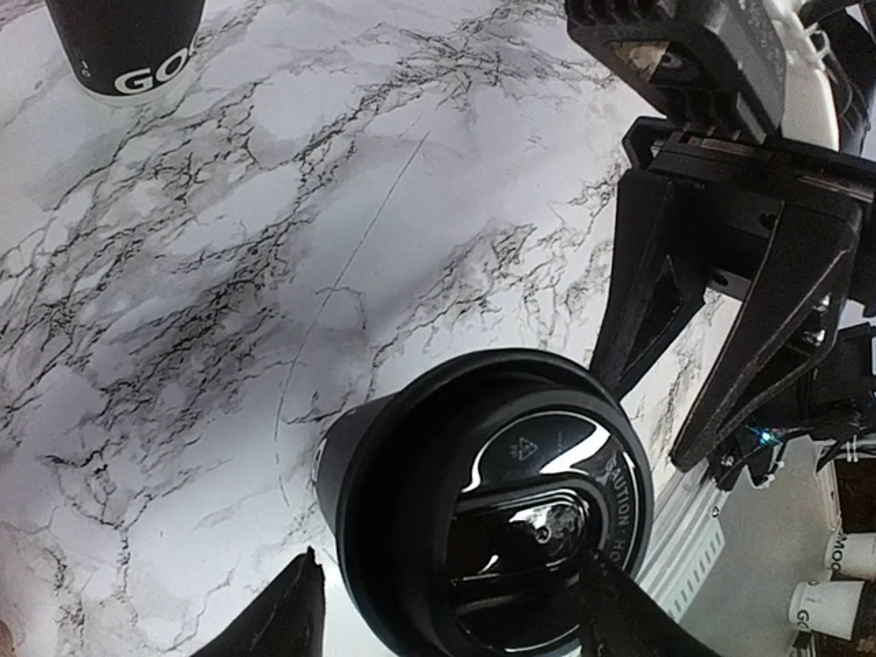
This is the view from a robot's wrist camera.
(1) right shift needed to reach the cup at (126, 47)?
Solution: no
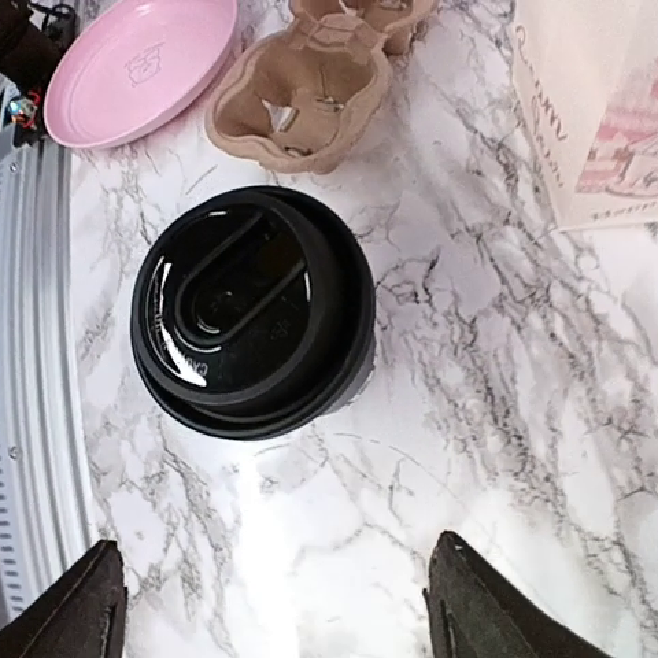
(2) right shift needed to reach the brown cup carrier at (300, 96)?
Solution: yes
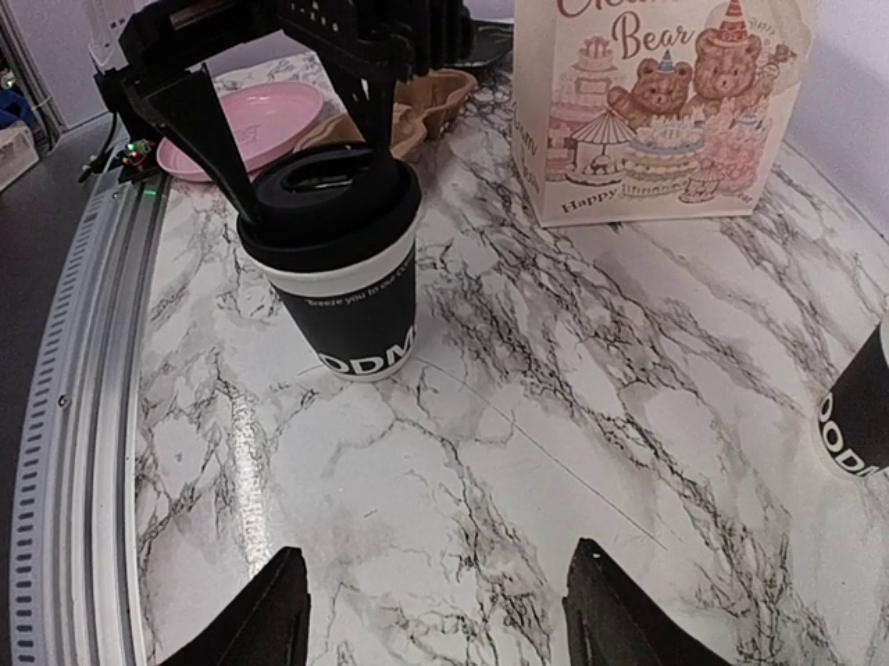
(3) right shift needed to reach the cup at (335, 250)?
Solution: no
